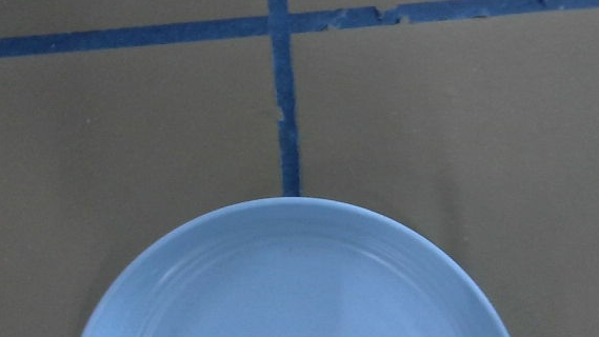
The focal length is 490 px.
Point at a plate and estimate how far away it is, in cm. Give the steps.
Position in the image: (274, 303)
Opposite edges: (97, 308), (492, 308)
Size in pixels = 492 - 97 = 395 px
Real size ≈ 17.2 cm
Distance from the camera = focal length · real size / size in pixels = 490 · 17.2 / 395 = 21.3 cm
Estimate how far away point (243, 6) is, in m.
0.240
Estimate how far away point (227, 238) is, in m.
0.222
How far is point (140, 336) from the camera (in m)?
0.227
